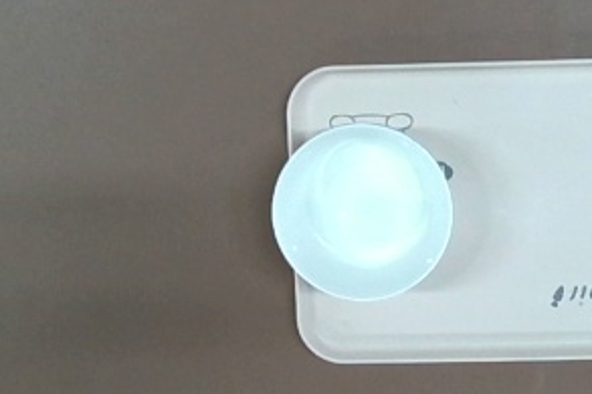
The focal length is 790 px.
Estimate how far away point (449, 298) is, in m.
0.58
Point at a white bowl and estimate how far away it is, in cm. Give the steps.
Pixel: (362, 211)
Endpoints: (273, 213), (451, 213)
Span in pixels = 451 − 273 = 178 px
True span ≈ 11.9 cm
Distance from the camera = focal length × true span ÷ span in pixels = 790 × 11.9 ÷ 178 = 52.8 cm
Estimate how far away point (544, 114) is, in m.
0.56
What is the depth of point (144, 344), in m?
0.59
